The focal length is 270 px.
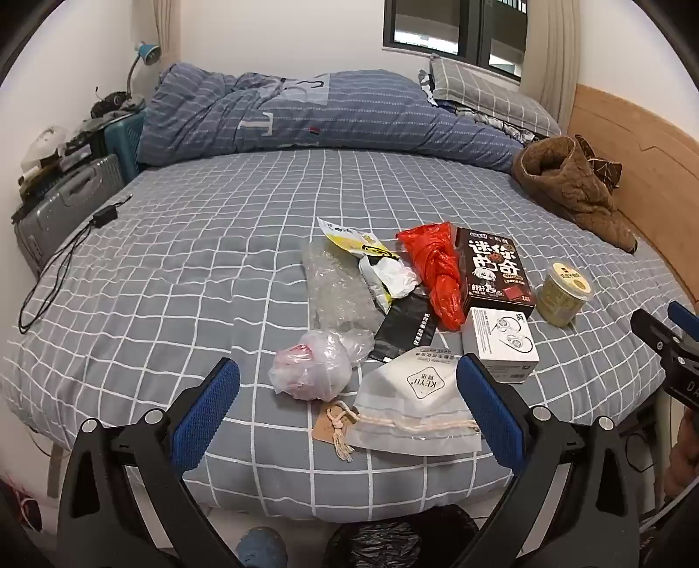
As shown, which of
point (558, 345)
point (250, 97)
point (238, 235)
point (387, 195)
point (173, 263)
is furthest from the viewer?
point (250, 97)

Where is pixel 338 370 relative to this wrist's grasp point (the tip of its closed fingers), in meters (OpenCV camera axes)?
(-0.006, 0.028, 0.068)

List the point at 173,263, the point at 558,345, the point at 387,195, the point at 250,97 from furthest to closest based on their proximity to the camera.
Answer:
1. the point at 250,97
2. the point at 387,195
3. the point at 173,263
4. the point at 558,345

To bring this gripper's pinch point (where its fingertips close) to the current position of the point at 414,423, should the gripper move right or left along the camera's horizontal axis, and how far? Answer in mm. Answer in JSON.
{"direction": "right", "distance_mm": 52}

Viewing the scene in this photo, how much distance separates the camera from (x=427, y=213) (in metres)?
0.508

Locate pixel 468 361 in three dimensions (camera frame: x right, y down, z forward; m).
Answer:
(0.049, 0.030, 0.096)

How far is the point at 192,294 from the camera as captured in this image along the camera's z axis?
11.94 inches

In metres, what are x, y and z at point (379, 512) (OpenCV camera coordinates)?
(0.029, 0.199, 0.175)

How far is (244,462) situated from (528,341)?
290 mm

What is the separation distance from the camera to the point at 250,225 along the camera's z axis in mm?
438

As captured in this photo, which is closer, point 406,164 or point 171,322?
point 171,322

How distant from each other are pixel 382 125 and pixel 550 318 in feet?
2.517

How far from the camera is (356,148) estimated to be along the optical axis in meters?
0.863

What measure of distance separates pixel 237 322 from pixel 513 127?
118.6 cm

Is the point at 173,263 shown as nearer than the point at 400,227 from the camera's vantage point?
Yes

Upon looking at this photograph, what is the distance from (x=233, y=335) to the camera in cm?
26.0

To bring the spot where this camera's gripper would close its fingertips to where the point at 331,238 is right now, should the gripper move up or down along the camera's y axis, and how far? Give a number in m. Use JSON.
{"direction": "up", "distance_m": 0.095}

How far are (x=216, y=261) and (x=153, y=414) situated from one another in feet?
1.102

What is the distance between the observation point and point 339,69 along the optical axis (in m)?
0.916

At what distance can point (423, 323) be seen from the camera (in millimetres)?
295

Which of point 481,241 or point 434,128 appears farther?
point 434,128

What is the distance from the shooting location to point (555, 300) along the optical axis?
0.930 feet

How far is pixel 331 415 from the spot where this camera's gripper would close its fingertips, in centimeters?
11.0

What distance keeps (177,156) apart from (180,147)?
1.55 inches

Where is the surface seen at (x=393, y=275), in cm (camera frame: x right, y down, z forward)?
(5.7, -1.5, 32.4)

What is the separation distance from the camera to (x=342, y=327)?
0.269 meters

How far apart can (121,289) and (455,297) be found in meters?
0.457
